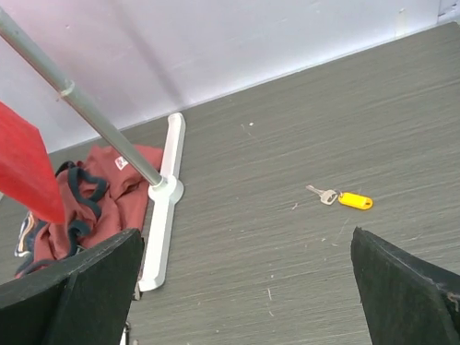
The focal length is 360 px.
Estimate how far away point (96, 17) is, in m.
0.645
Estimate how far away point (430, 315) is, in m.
0.085
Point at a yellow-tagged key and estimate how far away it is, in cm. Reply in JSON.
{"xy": [350, 199], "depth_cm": 51.3}
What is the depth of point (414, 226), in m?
0.466
